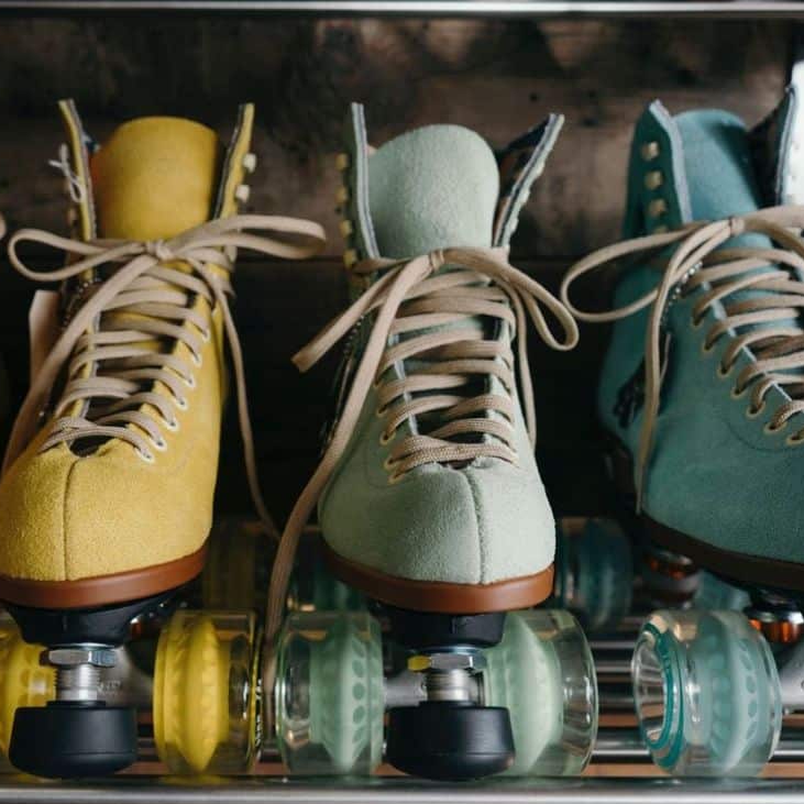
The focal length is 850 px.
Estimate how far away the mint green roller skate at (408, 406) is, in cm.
42.2
